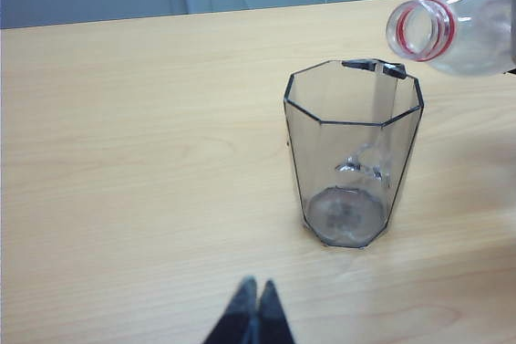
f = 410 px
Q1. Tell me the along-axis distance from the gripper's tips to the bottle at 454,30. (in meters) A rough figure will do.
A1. About 0.15 m

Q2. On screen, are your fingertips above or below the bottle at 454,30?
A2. Below

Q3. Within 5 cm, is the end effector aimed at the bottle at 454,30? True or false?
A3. False

